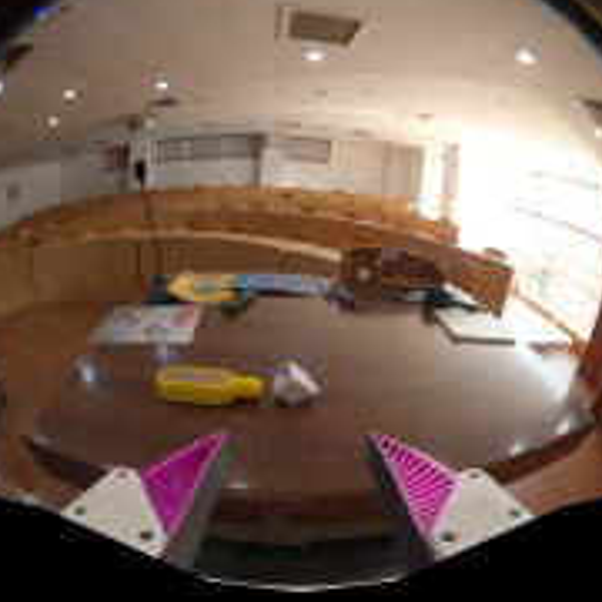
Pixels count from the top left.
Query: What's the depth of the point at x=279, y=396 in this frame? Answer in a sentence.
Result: Seen from the camera, the point at x=279, y=396 lies at a depth of 18.2 in.
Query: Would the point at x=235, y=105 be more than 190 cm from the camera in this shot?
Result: yes
